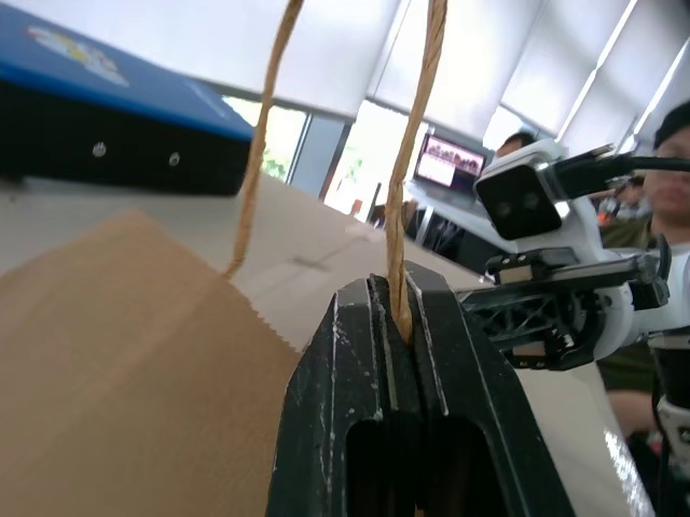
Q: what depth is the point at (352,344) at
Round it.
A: 7 centimetres
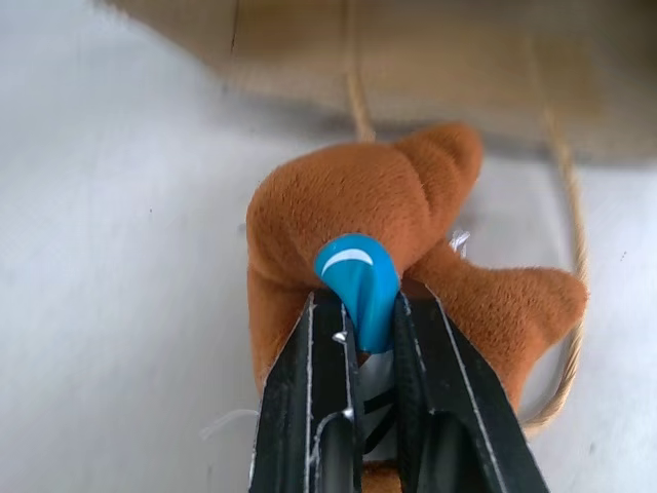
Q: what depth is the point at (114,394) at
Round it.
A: 12 centimetres
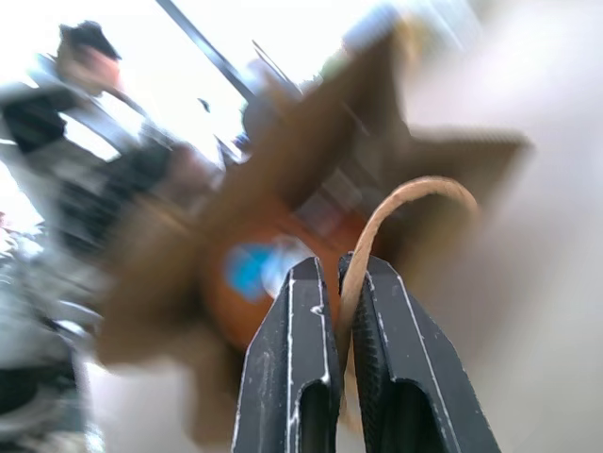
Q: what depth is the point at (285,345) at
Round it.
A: 6 centimetres
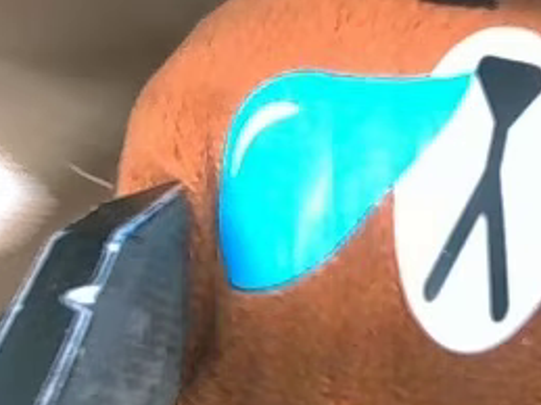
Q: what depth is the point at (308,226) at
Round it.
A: 10 centimetres
